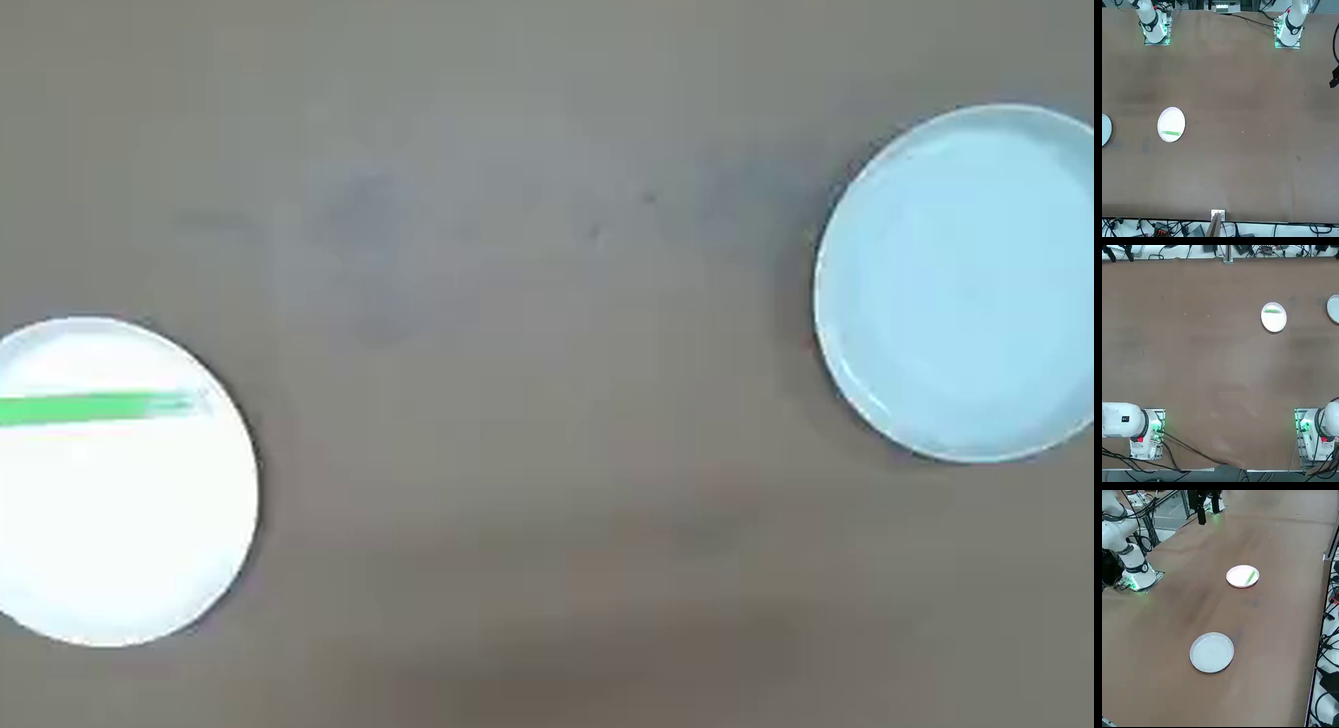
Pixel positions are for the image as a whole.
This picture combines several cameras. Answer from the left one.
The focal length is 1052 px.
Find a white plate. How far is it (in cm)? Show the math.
Pixel: (94, 531)
Edge pixels: (96, 317), (96, 644)
Size in the image = 644 - 317 = 327 px
True size ≈ 18.4 cm
Distance from the camera = focal length * true size / size in the image = 1052 * 18.4 / 327 = 59.2 cm
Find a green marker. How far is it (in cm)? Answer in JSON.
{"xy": [87, 410], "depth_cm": 58.3}
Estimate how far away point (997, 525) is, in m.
0.584
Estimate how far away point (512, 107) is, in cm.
55.6
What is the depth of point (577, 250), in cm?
56.7
